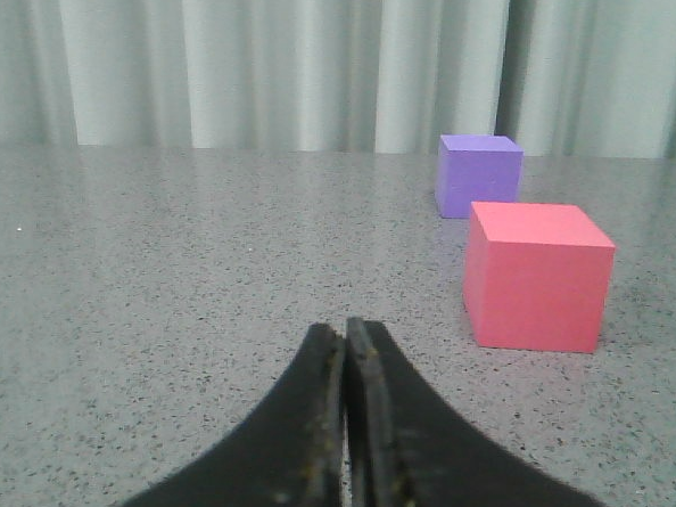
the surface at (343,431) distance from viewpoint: 10.4 centimeters
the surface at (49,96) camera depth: 69.3 centimeters
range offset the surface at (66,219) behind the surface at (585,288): 18.4 centimeters
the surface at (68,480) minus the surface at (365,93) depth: -47.1 centimeters
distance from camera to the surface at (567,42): 64.2 centimeters
